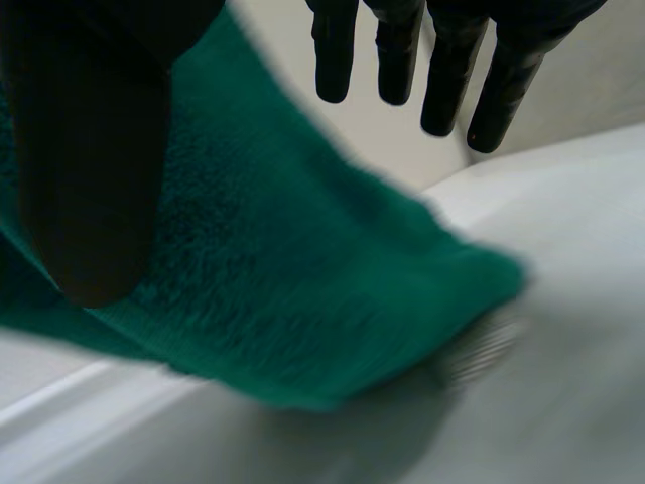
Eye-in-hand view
- Estimate the distance between the camera and the point at (575, 137). [m] Round it. Leave out the unit.
= 0.61
- Depth of the point at (546, 123) from the viewer? [m] Round it. Leave out the unit.
= 0.64
- does the point at (406, 153) sit closer to the lens than the point at (606, 52) does
(Y/N)
= N.
- What's the range from the camera to the point at (418, 105)? [m] Round it. Leave out the unit.
= 0.75
